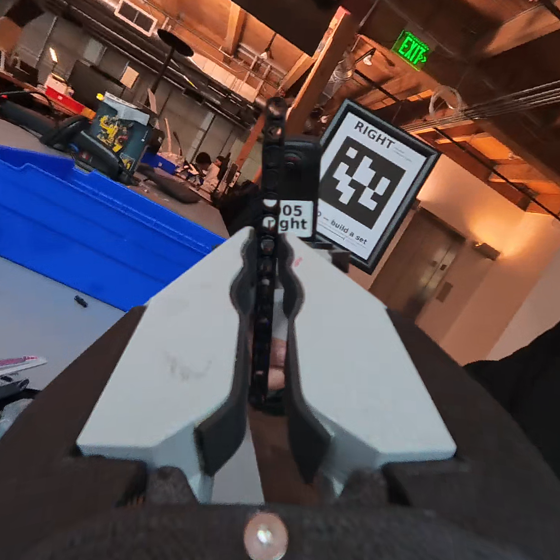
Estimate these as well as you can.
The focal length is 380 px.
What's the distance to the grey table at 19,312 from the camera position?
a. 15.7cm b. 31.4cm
b. 31.4cm
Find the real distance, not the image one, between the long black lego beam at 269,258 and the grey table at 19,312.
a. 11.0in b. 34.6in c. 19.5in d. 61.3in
a. 11.0in
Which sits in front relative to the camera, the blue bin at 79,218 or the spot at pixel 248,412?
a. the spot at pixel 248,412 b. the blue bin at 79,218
b. the blue bin at 79,218
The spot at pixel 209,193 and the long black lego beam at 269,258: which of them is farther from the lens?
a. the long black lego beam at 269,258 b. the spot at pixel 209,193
b. the spot at pixel 209,193
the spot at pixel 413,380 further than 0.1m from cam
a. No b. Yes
a. No
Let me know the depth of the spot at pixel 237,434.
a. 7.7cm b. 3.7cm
a. 7.7cm
